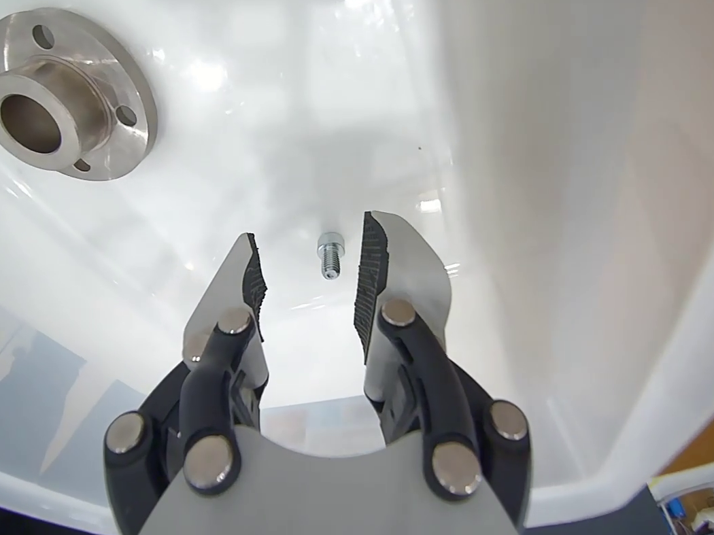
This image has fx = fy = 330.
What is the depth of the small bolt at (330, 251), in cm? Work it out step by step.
Actual size ≈ 2.1 cm
Endpoints: (330, 232), (330, 279)
Apparent size = 279 - 232 = 47 px
Depth = focal length × actual size / apparent size = 330 × 2.1 / 47 = 14.7 cm
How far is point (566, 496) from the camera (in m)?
0.091
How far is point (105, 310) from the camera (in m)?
0.191
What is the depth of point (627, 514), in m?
0.617
